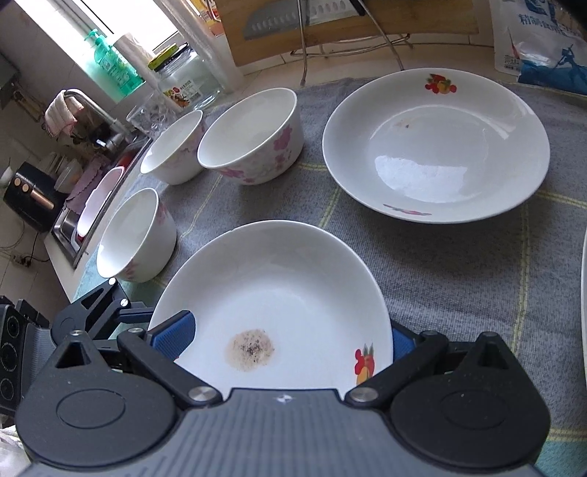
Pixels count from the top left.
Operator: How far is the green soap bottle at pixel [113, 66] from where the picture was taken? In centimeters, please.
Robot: 57.7 cm
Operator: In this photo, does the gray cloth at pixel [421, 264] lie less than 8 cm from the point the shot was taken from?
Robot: No
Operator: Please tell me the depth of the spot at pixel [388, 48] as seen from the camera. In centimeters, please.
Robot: 29.6 cm
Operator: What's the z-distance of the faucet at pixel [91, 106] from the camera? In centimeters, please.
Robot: 54.9 cm
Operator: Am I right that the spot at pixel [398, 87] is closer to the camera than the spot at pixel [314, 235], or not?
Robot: No
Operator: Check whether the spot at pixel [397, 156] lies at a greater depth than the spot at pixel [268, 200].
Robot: No
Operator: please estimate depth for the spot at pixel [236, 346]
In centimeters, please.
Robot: 17.0 cm
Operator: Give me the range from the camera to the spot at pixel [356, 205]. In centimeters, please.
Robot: 19.9 cm
